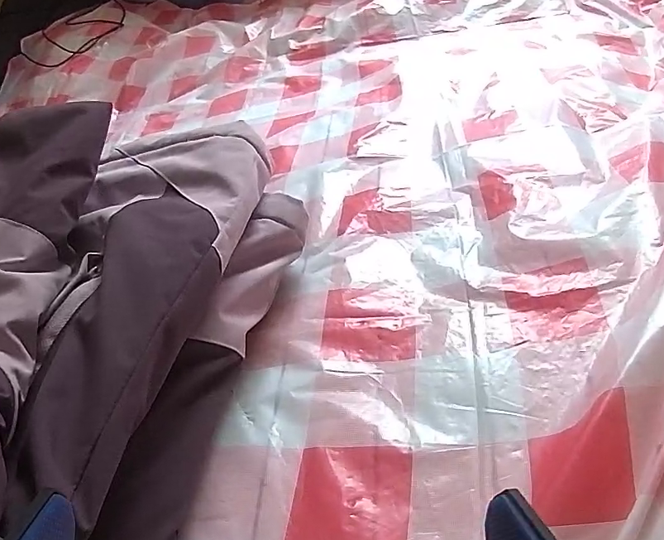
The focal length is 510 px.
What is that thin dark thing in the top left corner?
A thin, looped cord or cable
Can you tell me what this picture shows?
A folded two-tone piece of fabric, possibly a jacket, lies on a glossy red and white checked plastic cover, with the tips of a gripper at the bottom edge.
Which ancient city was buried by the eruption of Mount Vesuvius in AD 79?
Pompeii
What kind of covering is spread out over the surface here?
It is a shiny plastic sheet with a red and white checked pattern.
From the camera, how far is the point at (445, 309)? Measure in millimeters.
296 mm
